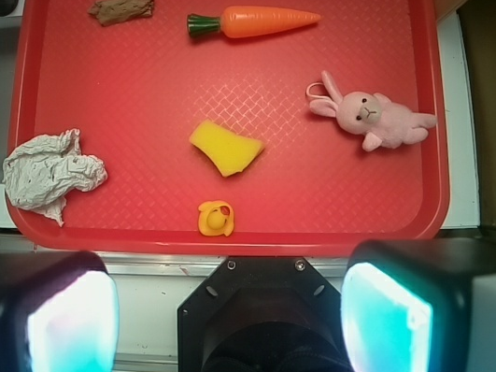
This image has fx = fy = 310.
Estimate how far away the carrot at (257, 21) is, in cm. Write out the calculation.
Physical size ≈ 14.6 cm
Endpoints: (188, 21), (316, 21)
Size in the image = 316 − 188 = 128 px
Depth = focal length × physical size ÷ size in the image = 310 × 14.6 ÷ 128 = 35.4 cm
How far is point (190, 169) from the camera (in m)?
0.34
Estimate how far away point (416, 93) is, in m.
0.34
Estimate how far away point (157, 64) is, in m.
0.35
